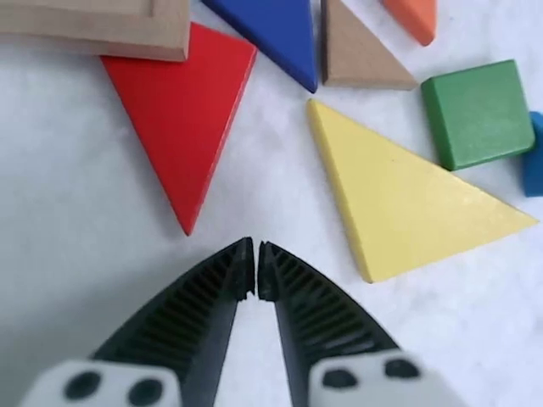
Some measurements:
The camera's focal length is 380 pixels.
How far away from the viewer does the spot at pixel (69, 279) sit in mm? roughly 133 mm
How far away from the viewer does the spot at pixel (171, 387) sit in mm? roughly 72 mm
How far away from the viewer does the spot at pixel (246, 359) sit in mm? roughly 147 mm
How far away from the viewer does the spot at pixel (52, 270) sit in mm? roughly 132 mm
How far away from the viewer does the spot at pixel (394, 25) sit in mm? roughly 148 mm
